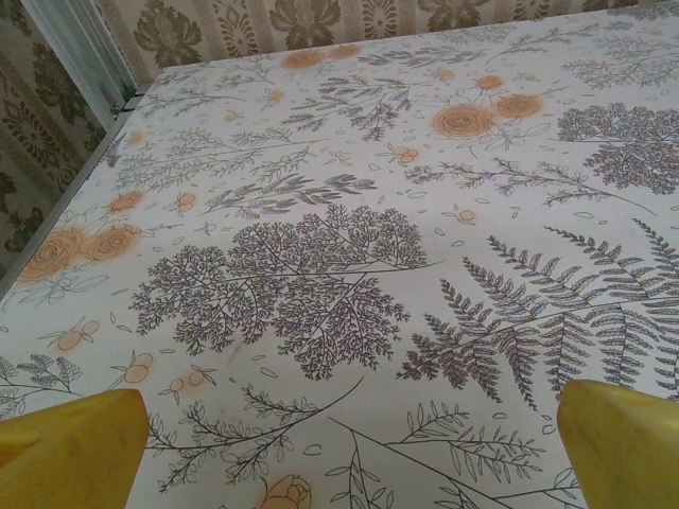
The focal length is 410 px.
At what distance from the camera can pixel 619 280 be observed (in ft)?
0.61

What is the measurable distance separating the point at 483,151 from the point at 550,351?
140 millimetres

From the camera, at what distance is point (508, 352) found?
17.1 centimetres

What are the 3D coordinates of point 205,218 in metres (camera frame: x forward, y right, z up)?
(0.256, -0.085, 0.022)

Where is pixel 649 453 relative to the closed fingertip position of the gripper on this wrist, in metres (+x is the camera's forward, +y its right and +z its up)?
(-0.027, 0.048, 0.002)

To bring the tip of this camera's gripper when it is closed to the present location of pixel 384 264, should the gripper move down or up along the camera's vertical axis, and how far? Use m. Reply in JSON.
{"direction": "up", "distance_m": 0.030}

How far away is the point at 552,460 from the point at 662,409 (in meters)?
0.08

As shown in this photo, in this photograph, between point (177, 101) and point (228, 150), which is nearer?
point (228, 150)

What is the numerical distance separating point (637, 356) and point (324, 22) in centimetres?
38.4

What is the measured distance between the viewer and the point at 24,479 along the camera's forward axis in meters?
0.06

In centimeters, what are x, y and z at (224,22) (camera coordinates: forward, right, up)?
(40.5, -11.7, 23.0)

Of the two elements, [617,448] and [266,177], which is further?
[266,177]

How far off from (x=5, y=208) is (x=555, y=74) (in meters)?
0.44

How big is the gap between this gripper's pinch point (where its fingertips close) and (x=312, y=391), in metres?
0.08

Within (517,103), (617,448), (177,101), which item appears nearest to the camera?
(617,448)

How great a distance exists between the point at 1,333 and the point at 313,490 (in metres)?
0.19

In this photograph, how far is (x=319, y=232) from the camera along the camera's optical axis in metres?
0.23

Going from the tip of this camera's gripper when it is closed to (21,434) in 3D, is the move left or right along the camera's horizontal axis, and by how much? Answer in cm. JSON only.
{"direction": "left", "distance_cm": 5.8}

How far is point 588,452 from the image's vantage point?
0.274 ft

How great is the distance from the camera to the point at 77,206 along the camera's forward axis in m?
0.28

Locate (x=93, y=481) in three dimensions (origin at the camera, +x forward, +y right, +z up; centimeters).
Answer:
(7.7, -4.7, -4.3)

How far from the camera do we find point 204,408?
17.4 cm

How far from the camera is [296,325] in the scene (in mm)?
195

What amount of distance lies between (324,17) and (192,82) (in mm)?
141

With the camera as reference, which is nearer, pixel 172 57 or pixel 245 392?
pixel 245 392

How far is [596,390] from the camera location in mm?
82

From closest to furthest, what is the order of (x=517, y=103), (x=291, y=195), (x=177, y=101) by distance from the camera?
(x=291, y=195)
(x=517, y=103)
(x=177, y=101)
